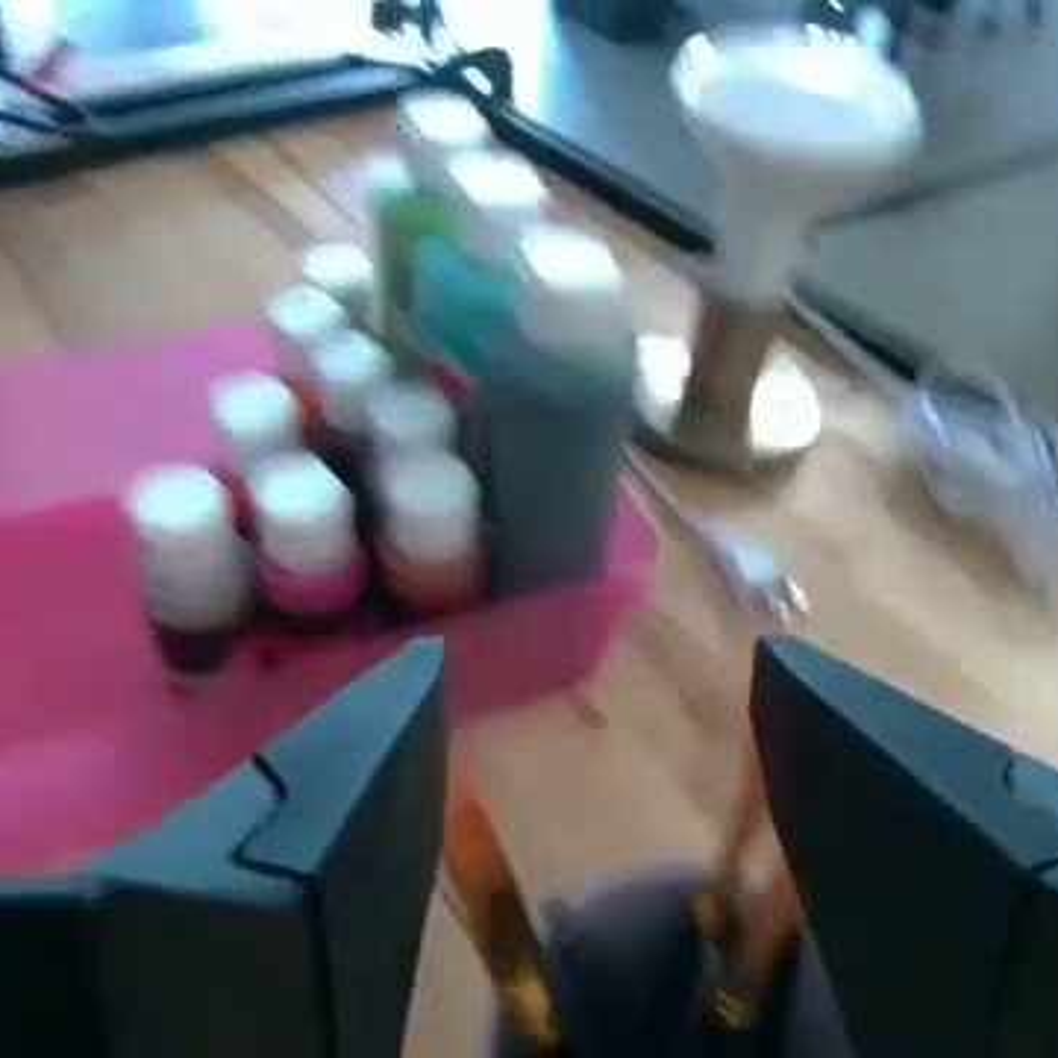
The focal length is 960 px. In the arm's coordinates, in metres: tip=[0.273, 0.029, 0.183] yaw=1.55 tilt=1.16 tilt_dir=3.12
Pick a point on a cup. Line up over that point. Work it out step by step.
Cup: at (633, 965)
Going straight down, the gripper lands: below the picture
Offset right in the picture ~ 0.023 m
Offset up in the picture ~ 0.048 m
Picture right, in the arm's axes = (cos(yaw), sin(yaw)) = (cos(1.55), sin(1.55)) = (0.021, 1.000)
Picture up, in the arm's axes = (-sin(yaw), cos(yaw)) = (-1.000, 0.021)
Move = offset right * picture right + offset up * picture up = 0.023 * (0.021, 1.000) + 0.048 * (-1.000, 0.021) = (-0.048, 0.024) m
Target = tip + move = (0.273, 0.029) + (-0.048, 0.024) = (0.225, 0.053) m
Length of the move = sqrt((-0.048)**2 + 0.024**2) = 0.054 m
Lined up before moving (within 0.02 m)? 0.054 >= 0.02, so no
